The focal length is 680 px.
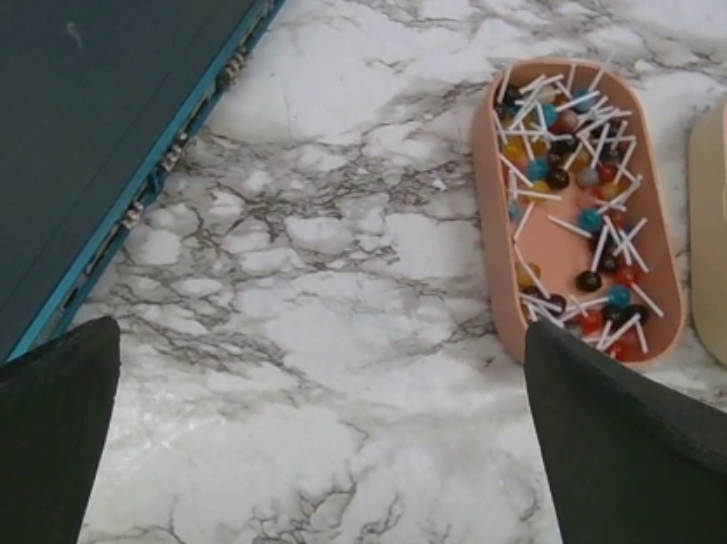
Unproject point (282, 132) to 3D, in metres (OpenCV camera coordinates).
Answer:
(-0.050, -0.085, 0.415)

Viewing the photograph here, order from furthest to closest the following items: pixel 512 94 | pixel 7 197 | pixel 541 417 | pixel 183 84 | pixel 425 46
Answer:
pixel 425 46, pixel 512 94, pixel 183 84, pixel 7 197, pixel 541 417

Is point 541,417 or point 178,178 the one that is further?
point 178,178

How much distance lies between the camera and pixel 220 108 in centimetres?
41.1

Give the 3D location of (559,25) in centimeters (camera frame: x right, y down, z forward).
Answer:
(13.9, -17.6, 48.1)

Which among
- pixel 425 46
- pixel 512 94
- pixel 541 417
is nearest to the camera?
pixel 541 417

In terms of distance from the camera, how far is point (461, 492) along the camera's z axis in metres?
0.375

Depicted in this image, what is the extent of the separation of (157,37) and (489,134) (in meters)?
0.197

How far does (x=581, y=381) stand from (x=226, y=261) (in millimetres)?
295

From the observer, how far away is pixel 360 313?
1.287 feet

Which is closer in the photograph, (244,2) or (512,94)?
(244,2)

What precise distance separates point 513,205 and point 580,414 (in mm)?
313

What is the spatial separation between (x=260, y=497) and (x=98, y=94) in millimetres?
227

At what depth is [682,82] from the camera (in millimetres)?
488

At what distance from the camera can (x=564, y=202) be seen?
43.0 cm

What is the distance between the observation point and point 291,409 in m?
0.370

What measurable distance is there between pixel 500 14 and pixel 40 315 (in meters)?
0.355

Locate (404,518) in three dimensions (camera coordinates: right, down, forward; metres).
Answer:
(0.022, 0.131, 0.365)

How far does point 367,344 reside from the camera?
0.388 meters

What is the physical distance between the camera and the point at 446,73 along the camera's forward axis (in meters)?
0.450

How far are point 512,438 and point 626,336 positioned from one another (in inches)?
3.59

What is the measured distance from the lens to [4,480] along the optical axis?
0.100 m

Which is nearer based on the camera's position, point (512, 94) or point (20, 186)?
point (20, 186)
